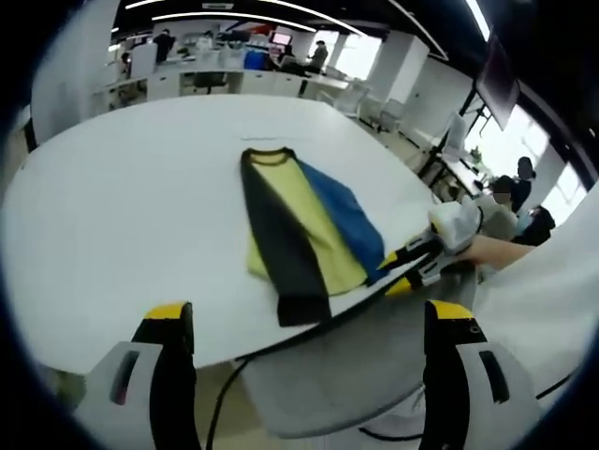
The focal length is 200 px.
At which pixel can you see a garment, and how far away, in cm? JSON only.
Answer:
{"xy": [301, 227], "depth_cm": 39.3}

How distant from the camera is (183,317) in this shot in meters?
0.07

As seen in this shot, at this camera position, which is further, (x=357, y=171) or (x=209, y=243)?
(x=357, y=171)

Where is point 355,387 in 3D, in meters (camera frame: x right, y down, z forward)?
(0.073, 0.255, 0.216)

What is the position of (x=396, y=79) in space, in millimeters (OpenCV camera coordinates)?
(1868, -2971, 3086)

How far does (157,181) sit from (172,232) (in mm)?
171

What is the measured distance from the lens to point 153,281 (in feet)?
0.78

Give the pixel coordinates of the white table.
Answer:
(122, 207)

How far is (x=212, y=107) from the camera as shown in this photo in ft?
2.41

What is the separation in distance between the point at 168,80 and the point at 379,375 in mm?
2661

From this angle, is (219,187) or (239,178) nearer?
(219,187)

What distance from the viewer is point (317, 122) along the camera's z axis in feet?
2.94

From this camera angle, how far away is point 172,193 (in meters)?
0.36

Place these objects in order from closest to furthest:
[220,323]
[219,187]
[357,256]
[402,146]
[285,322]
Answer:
[220,323] → [285,322] → [357,256] → [219,187] → [402,146]

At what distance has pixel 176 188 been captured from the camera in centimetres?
37.6

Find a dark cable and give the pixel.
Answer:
[281,343]

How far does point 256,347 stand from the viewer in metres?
0.23

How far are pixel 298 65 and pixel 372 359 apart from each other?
10.425 feet

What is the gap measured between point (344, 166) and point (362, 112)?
3.24 meters

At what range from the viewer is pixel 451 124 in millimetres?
691
